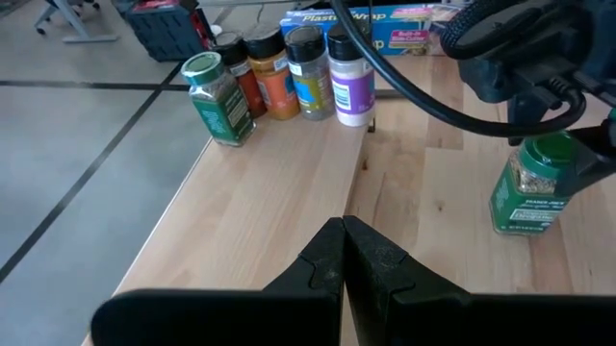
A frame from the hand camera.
Estimate the distance that separates the surface at (x=533, y=259) and the purple label located at (x=350, y=78).
=> 246 mm
Where along the depth axis is the purple label located at (x=350, y=78), counting from the camera?
=> 321 mm
camera distance: the surface at (x=141, y=208) less than the surface at (x=355, y=147)? (yes/no)
=> No
So how far away from us is the surface at (x=533, y=259) in this picture?
=> 287 mm
Which one's nearer, the surface at (x=71, y=297) or the surface at (x=214, y=56)?
=> The surface at (x=214, y=56)
Between the surface at (x=141, y=208) and the surface at (x=230, y=70), how far is it?
=> 1404 mm
